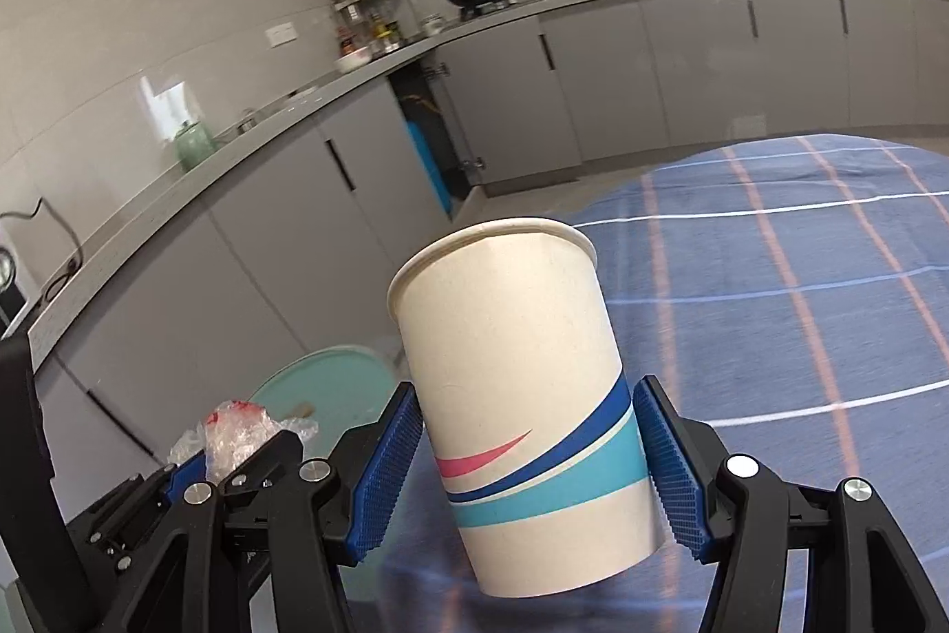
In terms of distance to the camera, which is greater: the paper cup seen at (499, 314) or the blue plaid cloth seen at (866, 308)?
Of the pair the paper cup seen at (499, 314) and the blue plaid cloth seen at (866, 308), the one farther out is the blue plaid cloth.
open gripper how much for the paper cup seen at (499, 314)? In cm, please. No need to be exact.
To fit around the paper cup seen at (499, 314), the fingers should spread 5 cm.
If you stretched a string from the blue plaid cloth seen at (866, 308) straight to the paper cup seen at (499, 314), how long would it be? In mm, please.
The actual distance between the blue plaid cloth seen at (866, 308) and the paper cup seen at (499, 314) is close to 243 mm.
